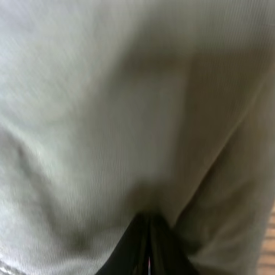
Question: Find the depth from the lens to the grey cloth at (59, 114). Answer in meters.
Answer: 0.095

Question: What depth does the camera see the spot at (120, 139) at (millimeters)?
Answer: 92

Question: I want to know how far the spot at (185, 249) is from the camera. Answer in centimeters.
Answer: 10.4

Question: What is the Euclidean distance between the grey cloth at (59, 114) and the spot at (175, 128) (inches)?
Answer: 1.7

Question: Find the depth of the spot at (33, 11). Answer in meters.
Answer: 0.093

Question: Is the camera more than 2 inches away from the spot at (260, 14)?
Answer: yep

